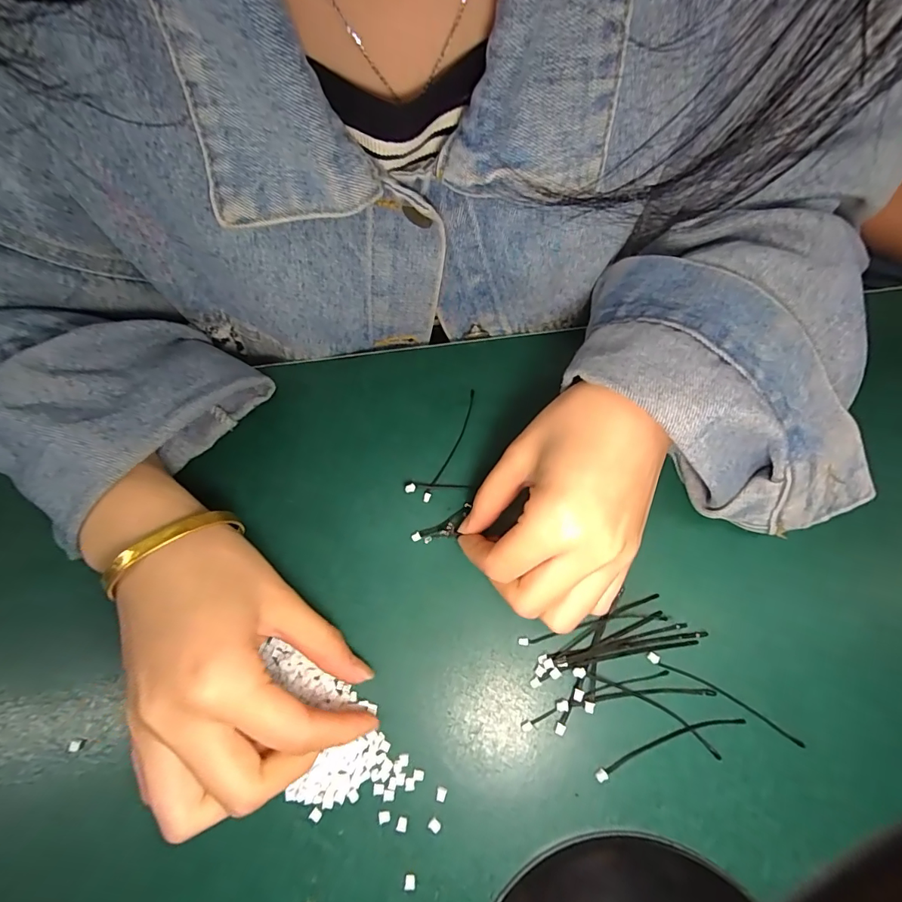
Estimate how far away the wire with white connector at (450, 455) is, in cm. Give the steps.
Endpoints: (474, 390), (425, 502)
True span ≈ 7.0 cm
Span in the image = √((474 − 425)² + (502 − 390)²) = 122 px
Focal length ≈ 460 px
Depth = focal length × true span / span in the image = 460 × 7.0 / 122 = 26.4 cm
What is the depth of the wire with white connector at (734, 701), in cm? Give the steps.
Endpoints: (659, 661), (805, 746)
True span ≈ 7.7 cm
Span in the image = √((805 − 659)² + (746 − 661)²) = 169 px
Depth = focal length × true span / span in the image = 460 × 7.7 / 169 = 21.0 cm
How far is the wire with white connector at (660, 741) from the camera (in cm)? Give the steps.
Endpoints: (596, 778), (742, 718)
True span ≈ 7.1 cm
Span in the image = √((742 − 596)² + (778 − 718)²) = 158 px
Depth = focal length × true span / span in the image = 460 × 7.1 / 158 = 20.7 cm
